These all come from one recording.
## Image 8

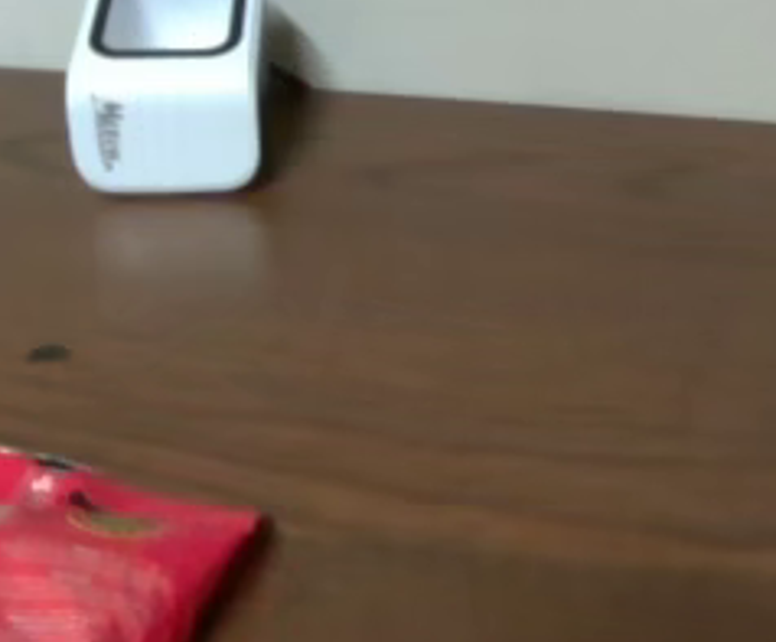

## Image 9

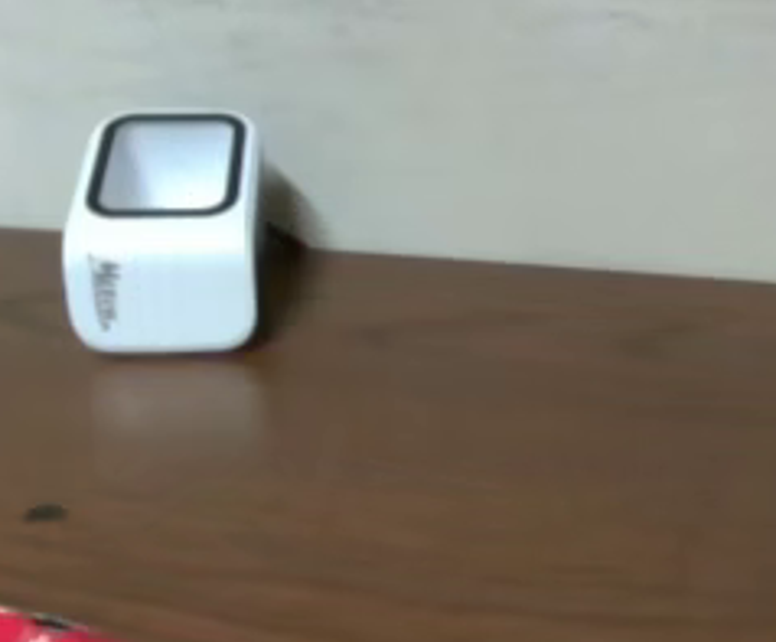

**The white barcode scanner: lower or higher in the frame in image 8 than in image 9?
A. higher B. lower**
A. higher

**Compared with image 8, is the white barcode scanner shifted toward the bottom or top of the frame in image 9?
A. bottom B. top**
A. bottom

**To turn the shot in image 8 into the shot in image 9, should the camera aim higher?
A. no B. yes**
B. yes

